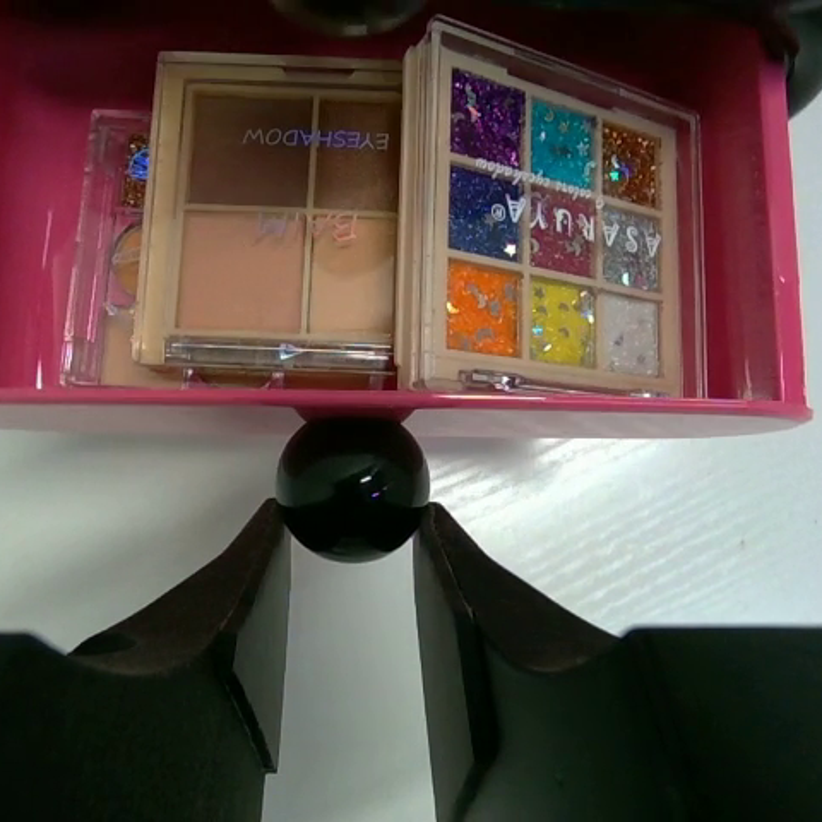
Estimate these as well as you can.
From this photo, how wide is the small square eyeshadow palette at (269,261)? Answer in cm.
Just about 5.4cm.
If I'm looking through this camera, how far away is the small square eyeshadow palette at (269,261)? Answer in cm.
About 14.4cm from the camera.
